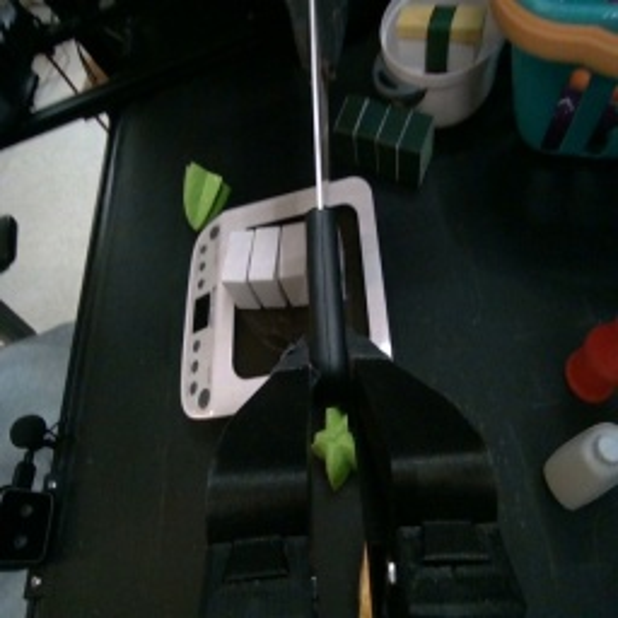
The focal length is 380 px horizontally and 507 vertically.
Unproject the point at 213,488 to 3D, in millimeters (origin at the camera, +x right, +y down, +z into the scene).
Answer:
(-18, 25, 72)

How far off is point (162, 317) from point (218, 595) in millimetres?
347

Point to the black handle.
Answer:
(322, 281)

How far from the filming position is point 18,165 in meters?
2.007

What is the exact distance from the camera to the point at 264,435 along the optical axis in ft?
0.271

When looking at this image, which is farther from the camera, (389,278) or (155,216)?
(155,216)

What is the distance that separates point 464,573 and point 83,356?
0.421m

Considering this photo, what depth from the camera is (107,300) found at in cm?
41.5

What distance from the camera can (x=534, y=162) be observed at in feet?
1.126

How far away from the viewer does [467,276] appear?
1.055ft

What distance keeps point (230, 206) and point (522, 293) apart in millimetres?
291

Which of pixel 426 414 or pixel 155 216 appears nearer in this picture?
pixel 426 414

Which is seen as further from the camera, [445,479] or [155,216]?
[155,216]

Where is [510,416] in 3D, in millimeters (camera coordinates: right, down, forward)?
(148, 58, 276)

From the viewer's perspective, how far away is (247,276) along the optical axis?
0.961 ft

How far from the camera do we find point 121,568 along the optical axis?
0.304 m

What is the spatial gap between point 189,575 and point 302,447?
0.862 feet

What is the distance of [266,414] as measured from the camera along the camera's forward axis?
0.091 meters
